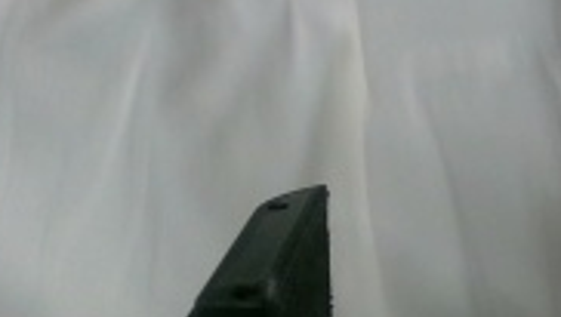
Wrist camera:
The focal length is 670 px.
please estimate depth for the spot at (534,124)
Roughly 0.184 meters from the viewpoint.
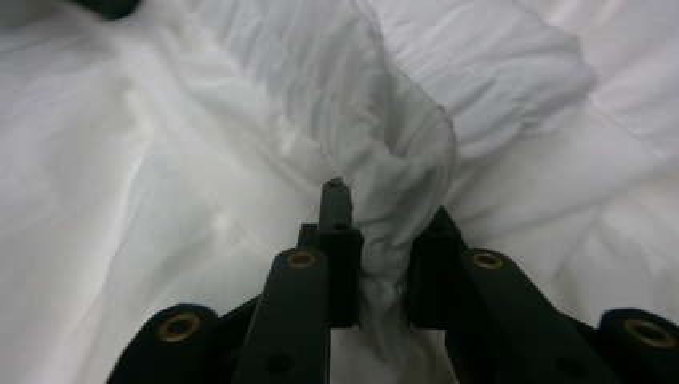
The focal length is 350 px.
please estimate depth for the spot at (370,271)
Roughly 0.079 meters from the viewpoint.
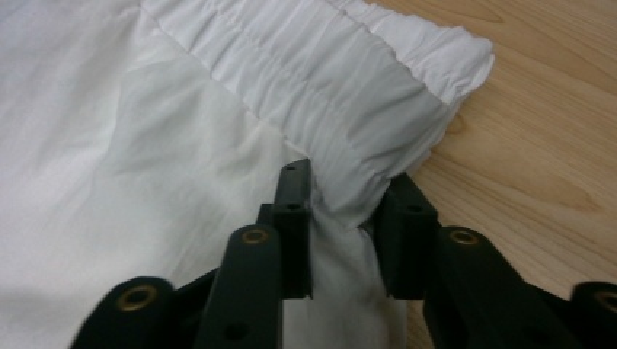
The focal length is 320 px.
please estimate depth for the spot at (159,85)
Roughly 0.124 meters from the viewpoint.
